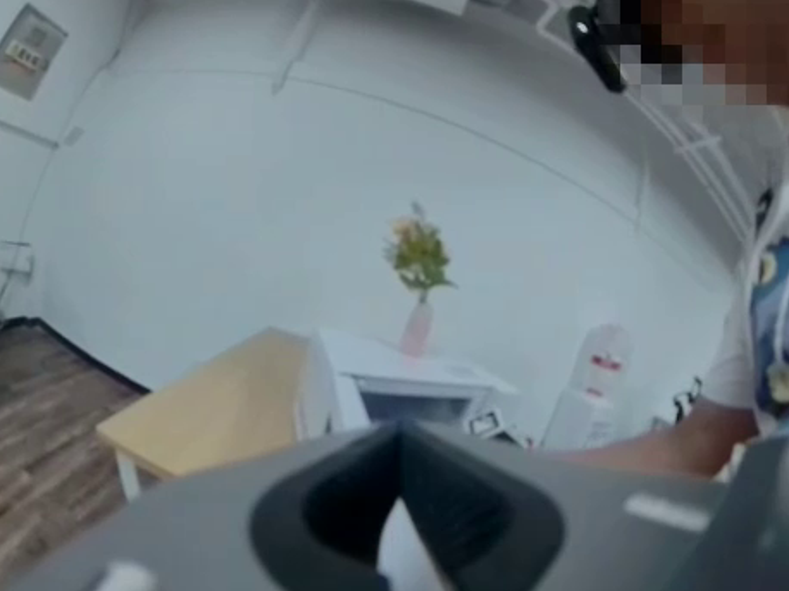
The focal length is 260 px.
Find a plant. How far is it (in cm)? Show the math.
Location: (417, 257)
Endpoints: (396, 221), (440, 284)
Size in pixels = √((440 - 396)² + (284 - 221)²) = 77 px
Physical size ≈ 17.5 cm
Distance from the camera = focal length × physical size / size in pixels = 260 × 17.5 / 77 = 59.1 cm
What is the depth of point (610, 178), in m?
1.445
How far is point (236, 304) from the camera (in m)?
1.240
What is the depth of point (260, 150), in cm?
120.5
